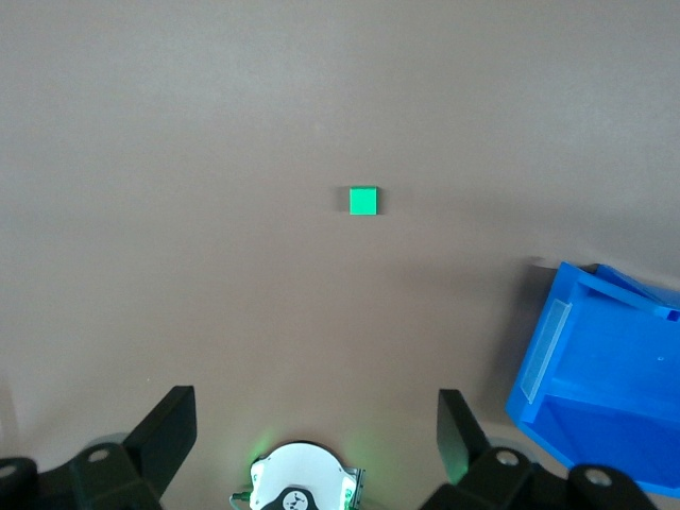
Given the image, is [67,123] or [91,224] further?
[91,224]

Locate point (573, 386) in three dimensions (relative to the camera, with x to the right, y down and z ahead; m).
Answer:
(0.346, 0.191, 0.615)

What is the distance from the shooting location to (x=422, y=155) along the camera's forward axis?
553 mm

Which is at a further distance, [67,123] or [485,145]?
[67,123]

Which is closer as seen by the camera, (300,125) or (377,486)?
(300,125)

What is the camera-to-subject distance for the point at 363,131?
21.71 inches

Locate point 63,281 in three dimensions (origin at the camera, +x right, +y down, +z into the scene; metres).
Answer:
(-0.452, 0.035, 0.658)

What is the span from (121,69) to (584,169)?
0.637 m

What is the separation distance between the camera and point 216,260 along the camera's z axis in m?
0.623

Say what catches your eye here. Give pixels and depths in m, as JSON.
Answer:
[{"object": "green cube", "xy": [362, 201], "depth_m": 0.550}]

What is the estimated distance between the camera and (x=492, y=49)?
0.509m

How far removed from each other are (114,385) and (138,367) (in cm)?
6.4

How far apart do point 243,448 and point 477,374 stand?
16.55 inches

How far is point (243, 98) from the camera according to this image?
0.553m

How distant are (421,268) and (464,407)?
1.539 feet

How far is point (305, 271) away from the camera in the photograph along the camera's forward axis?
61.4 cm

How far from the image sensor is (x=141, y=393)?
2.314 ft

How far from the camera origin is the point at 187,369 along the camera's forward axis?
2.239ft
